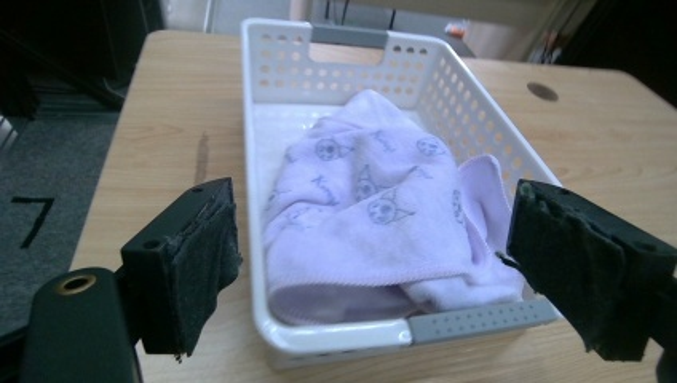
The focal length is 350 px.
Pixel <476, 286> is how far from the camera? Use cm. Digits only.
19.4
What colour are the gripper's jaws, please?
Black or very dark.
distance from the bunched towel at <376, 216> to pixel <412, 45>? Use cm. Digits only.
23.1
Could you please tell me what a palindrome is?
A palindrome is a word or phrase that reads the same forwards and backwards, such as "level".
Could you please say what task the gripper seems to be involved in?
It seems to be handling a cloth in a basket, perhaps to pick it up or fold it.
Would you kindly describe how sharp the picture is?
Slightly soft and a bit blurry.
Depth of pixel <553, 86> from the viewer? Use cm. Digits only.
55.1
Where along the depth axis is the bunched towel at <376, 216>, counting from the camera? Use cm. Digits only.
20.5
